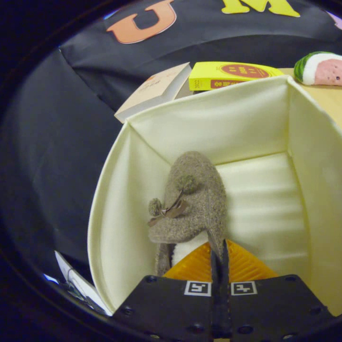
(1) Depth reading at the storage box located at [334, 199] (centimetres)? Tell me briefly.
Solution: About 6.1 cm from the camera.
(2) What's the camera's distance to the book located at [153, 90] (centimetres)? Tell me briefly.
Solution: I'd say 33.8 cm.
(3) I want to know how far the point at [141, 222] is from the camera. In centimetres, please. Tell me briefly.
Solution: Close to 16.3 cm.
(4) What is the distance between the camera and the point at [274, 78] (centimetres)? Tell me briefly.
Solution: Depth: 8.9 cm.
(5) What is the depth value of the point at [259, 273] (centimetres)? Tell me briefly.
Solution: About 6.2 cm from the camera.
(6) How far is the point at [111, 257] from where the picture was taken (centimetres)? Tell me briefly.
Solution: Roughly 10.8 cm from the viewpoint.
